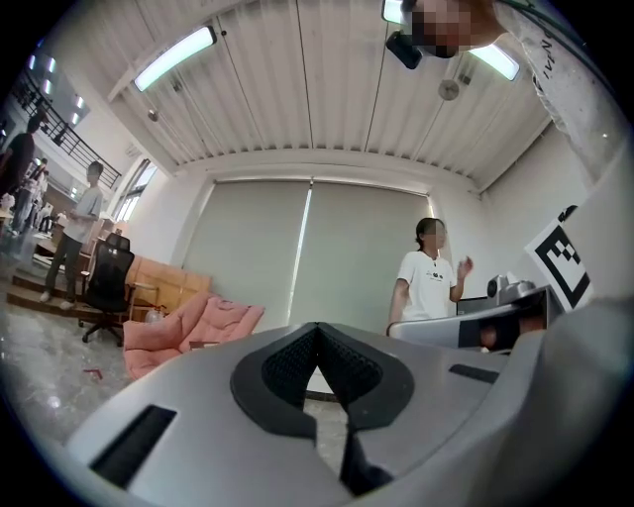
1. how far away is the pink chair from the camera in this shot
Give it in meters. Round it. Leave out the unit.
0.8
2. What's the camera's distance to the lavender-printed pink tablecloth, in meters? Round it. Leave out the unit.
Can't see any lavender-printed pink tablecloth.
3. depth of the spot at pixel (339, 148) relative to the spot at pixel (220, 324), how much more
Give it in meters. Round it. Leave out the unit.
0.9
